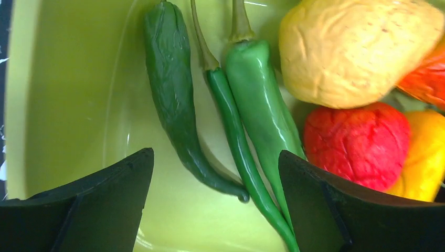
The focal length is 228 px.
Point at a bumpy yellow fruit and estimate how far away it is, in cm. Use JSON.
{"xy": [351, 47], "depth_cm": 11.1}
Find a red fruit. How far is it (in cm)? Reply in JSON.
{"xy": [356, 144], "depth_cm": 13.5}
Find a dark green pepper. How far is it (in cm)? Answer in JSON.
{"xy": [173, 100], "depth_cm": 14.6}
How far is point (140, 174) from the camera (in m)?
0.126
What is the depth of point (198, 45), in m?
0.156
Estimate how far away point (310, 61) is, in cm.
11.8
